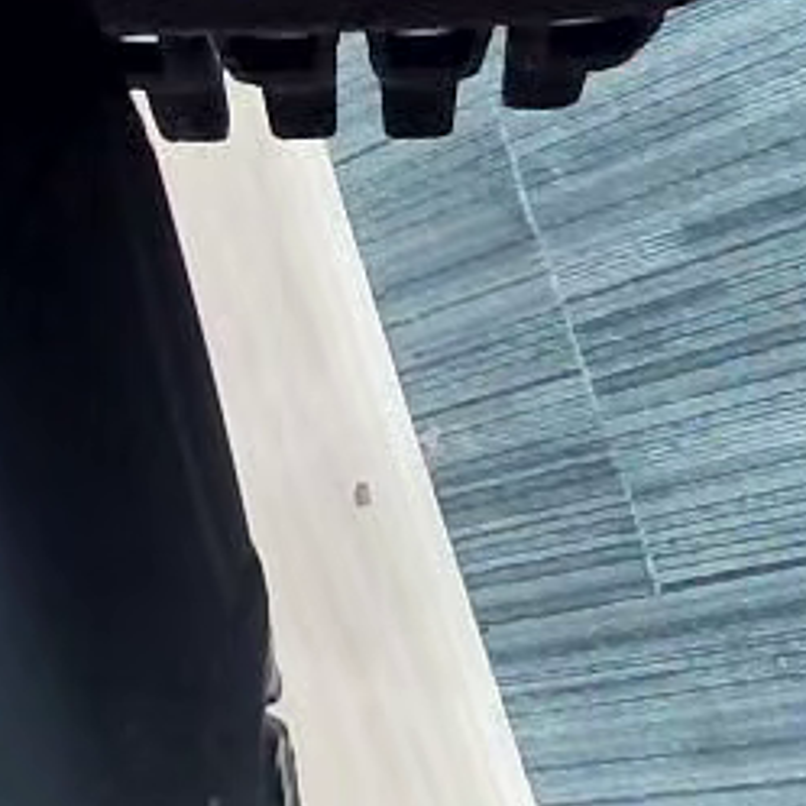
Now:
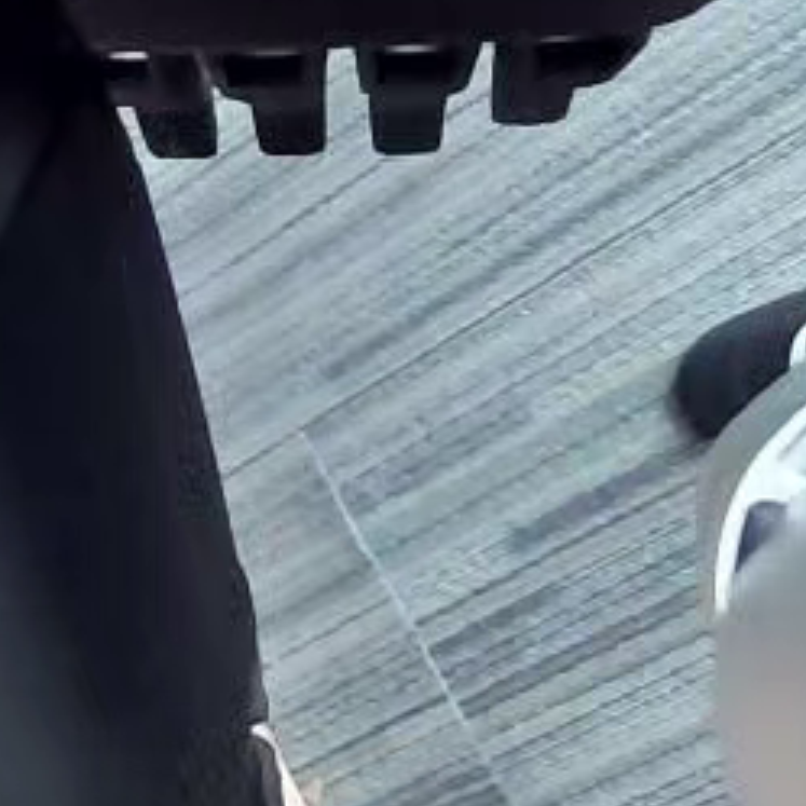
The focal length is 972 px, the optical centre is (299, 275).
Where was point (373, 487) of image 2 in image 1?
[554, 161]
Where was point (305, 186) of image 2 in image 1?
out of view
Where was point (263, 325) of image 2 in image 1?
out of view
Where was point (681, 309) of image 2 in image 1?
out of view
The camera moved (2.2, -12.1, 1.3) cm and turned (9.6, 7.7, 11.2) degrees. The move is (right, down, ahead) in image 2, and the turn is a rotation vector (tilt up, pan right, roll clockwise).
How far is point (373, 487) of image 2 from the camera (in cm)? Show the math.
Match in image 1: (554, 161)
Lens distortion: small
Without the rotation = (554, 161) rotated by (-9.6, -7.7, -11.2) degrees = (407, 291)
Parallax in y = 291 − 487 = -196 px
Pixels from centre = 291 − 275 = 16 px
Depth = (focal length × move down − pixels from centre × move ahead) / parallax = (972 × (-12.1) − 16 × 1.3) / (-196) = (-11761.2 − 20.8) / (-196) = -11782 / (-196) = 60.1 cm
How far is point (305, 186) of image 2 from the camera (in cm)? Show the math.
Match in image 1: out of view, so can't triangulate
Depth ≈ 62.7 cm
